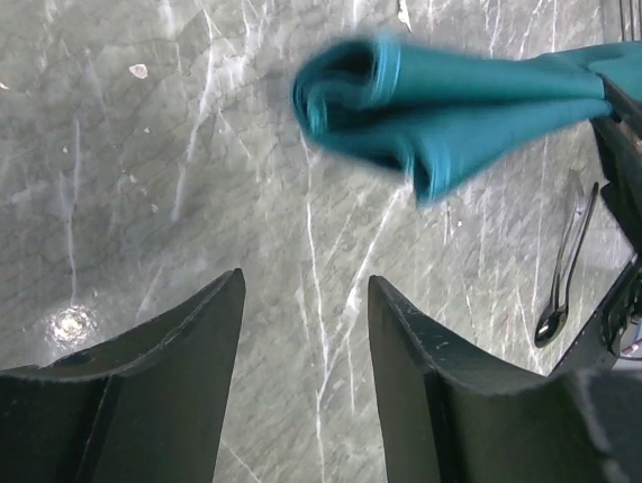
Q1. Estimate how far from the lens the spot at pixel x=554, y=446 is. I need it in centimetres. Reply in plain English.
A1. In camera coordinates, the spot at pixel x=554, y=446 has a depth of 3.7 cm.

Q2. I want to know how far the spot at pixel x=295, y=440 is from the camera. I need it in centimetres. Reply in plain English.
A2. Along the camera's viewing axis, the spot at pixel x=295, y=440 is 27.5 cm out.

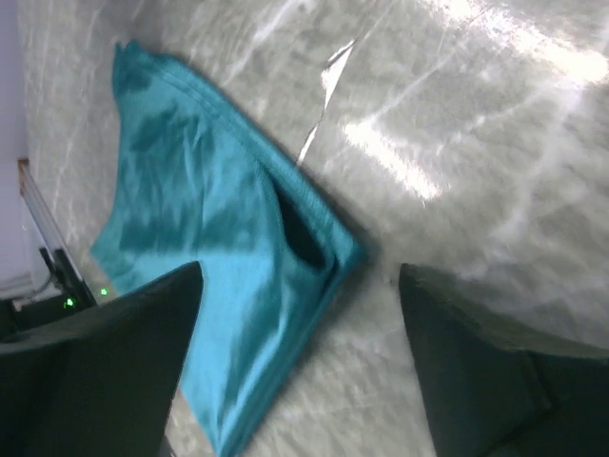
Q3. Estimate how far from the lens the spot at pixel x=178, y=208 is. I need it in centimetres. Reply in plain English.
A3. In camera coordinates, the spot at pixel x=178, y=208 has a depth of 26.9 cm.

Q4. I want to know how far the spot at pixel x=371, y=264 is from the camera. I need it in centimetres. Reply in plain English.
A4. Along the camera's viewing axis, the spot at pixel x=371, y=264 is 16.6 cm out.

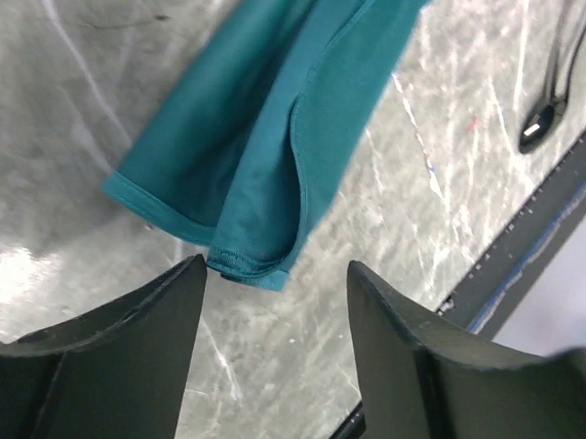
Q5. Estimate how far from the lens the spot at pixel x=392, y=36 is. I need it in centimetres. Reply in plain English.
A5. In camera coordinates, the spot at pixel x=392, y=36 has a depth of 19.2 cm.

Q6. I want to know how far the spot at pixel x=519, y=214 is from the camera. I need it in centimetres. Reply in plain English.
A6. Along the camera's viewing axis, the spot at pixel x=519, y=214 is 37.9 cm out.

